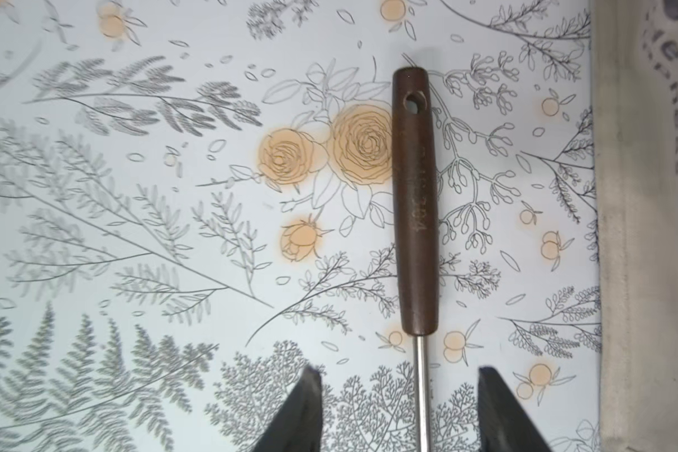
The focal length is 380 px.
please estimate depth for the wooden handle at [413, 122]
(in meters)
The wooden handle at [413, 122] lies at roughly 0.18 meters from the camera.
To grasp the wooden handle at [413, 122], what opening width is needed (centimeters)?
Measured across, the wooden handle at [413, 122] comes to 2 centimeters.
